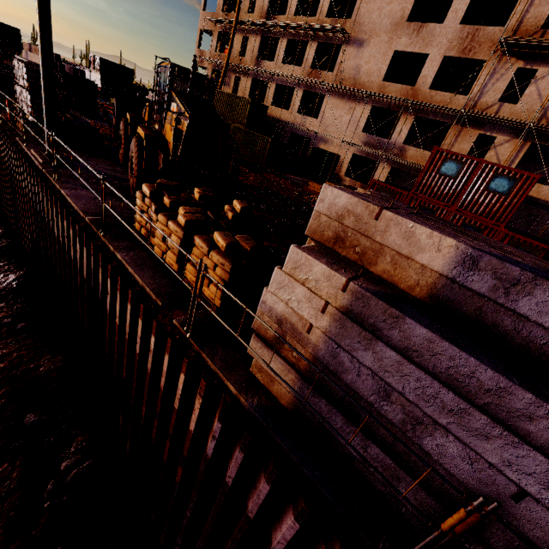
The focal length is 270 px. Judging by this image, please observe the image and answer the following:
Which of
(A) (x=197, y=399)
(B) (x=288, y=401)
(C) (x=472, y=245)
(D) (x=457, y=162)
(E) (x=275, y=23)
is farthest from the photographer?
(E) (x=275, y=23)

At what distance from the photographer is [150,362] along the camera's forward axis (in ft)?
17.2

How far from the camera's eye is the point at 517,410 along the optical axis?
2256 millimetres

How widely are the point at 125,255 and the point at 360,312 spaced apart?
5.44 meters

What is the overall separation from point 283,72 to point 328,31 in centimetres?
592

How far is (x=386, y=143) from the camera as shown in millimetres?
22250

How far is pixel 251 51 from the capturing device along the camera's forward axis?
103 ft

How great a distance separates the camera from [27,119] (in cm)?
1243

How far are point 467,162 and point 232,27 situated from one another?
1309 inches

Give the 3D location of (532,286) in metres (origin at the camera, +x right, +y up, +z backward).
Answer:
(2.36, -0.11, -2.52)

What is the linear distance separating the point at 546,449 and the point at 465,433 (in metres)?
0.54

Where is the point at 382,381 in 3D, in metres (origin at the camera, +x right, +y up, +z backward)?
(1.16, -1.15, -2.97)

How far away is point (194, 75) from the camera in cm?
842

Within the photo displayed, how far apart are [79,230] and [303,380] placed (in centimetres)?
663

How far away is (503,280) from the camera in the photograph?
8.66 ft

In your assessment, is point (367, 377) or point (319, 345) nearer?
point (367, 377)

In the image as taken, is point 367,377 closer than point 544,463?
No

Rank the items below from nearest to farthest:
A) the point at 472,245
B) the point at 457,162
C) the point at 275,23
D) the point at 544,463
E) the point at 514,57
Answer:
the point at 544,463
the point at 472,245
the point at 457,162
the point at 514,57
the point at 275,23

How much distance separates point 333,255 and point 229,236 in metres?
2.54

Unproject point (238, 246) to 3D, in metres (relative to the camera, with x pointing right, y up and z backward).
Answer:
(-0.69, 0.54, -5.32)

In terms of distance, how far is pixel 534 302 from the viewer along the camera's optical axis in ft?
8.27

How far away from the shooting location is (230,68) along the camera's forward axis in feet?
112

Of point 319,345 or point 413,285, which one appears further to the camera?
point 319,345
